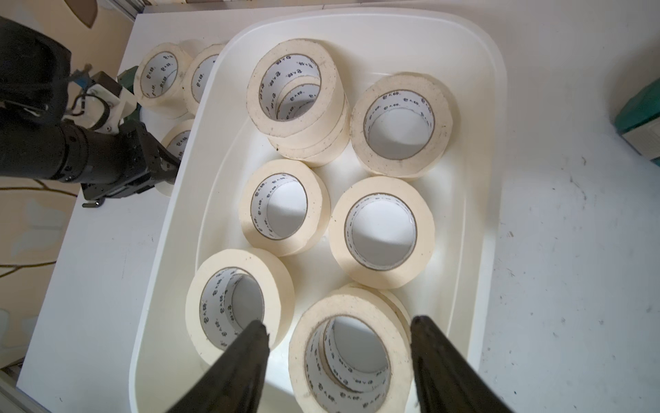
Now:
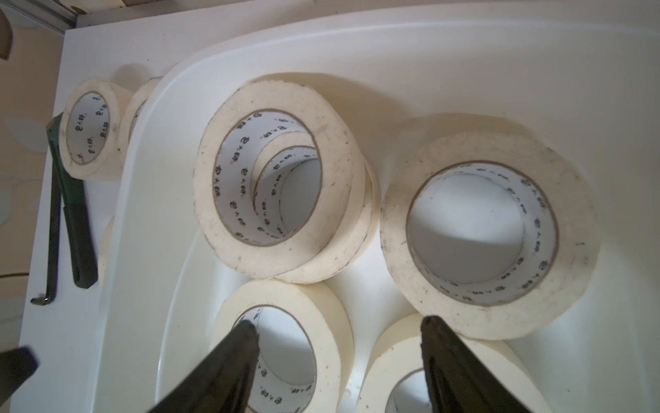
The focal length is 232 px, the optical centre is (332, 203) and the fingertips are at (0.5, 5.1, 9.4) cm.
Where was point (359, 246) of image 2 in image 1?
[337, 137]
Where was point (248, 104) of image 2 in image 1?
[284, 51]
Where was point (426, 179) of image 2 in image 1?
[375, 99]
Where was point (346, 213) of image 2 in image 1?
[332, 105]
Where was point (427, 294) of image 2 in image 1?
[371, 157]
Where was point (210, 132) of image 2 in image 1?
[260, 65]
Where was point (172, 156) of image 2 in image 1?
[232, 81]
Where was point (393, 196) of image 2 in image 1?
[358, 108]
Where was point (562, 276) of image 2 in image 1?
[435, 142]
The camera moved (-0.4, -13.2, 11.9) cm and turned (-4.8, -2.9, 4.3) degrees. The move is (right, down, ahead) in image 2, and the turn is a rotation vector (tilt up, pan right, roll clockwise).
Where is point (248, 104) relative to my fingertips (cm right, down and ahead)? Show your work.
Same point in image 1: (284, 51)
Lens distortion: small, but non-square pixels can throw off triangulation
Depth ≈ 15.2 cm
Right of the camera ≈ -5.5 cm
Down from the camera ≈ -6.1 cm
From the fingertips = (right, down, depth) − fingertips = (-5.5, -6.1, 15.2) − (0.5, 5.1, 9.4) = (-6.0, -11.2, 5.8) cm
Between the fingers? no
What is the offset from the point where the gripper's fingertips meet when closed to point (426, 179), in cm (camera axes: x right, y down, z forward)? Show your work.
Same point in image 1: (375, 99)
Lens distortion: small, but non-square pixels can throw off triangulation
Depth ≈ 15.1 cm
Right of the camera ≈ 6.1 cm
Down from the camera ≈ -1.4 cm
From the fingertips = (right, down, depth) − fingertips = (6.1, -1.4, 15.1) − (0.5, 5.1, 9.4) = (5.6, -6.5, 5.7) cm
Between the fingers? no
